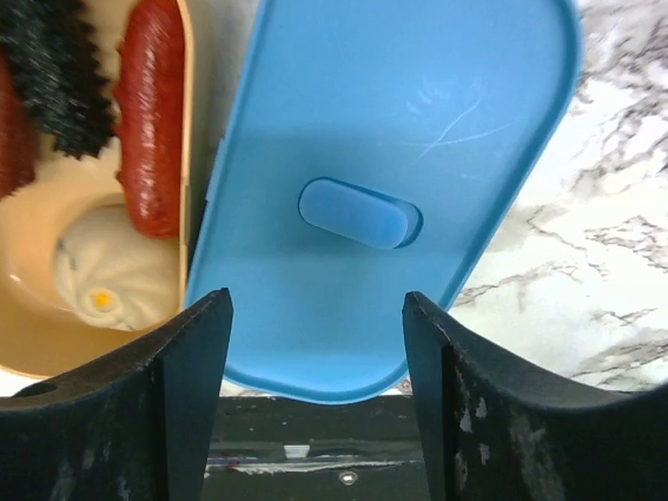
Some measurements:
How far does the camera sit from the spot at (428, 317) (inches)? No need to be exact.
roughly 5 in
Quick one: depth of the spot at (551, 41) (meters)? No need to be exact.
roughly 0.14 m
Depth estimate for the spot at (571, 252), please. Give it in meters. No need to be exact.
roughly 0.24 m
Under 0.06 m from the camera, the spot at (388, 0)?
nope
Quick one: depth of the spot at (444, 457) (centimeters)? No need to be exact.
roughly 9 cm
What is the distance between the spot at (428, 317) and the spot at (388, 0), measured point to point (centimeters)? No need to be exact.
roughly 9 cm
